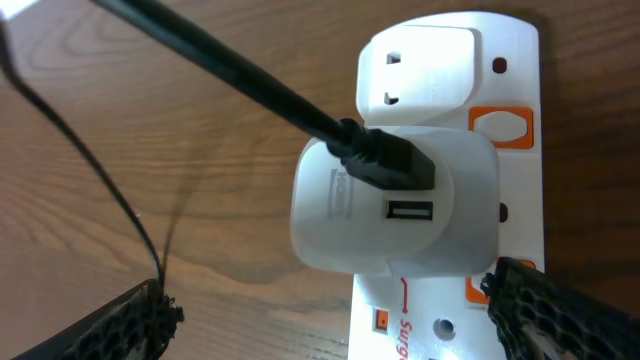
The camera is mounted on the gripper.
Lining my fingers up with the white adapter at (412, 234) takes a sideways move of 0.028 meters right.
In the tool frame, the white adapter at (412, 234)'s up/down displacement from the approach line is 0.017 meters up.
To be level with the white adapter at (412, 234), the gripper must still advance 0.007 meters.
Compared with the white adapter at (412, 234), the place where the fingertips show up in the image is lower.
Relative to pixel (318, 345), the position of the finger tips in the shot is higher.
